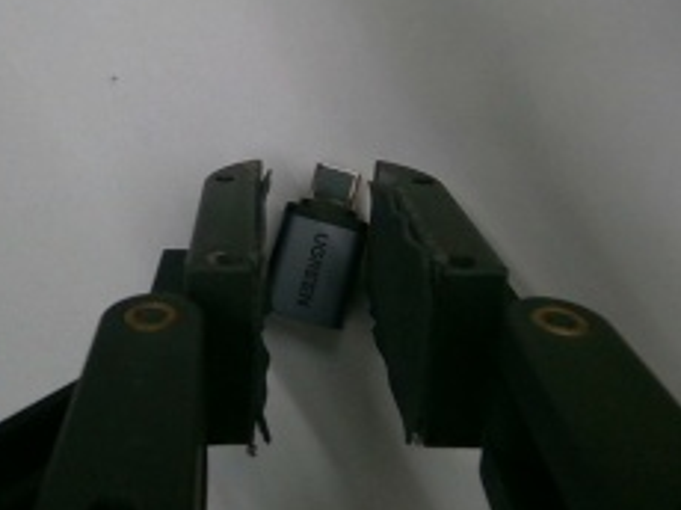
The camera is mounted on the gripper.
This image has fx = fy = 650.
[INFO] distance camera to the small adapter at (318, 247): 10.2 cm
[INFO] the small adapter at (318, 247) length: 2.5 cm
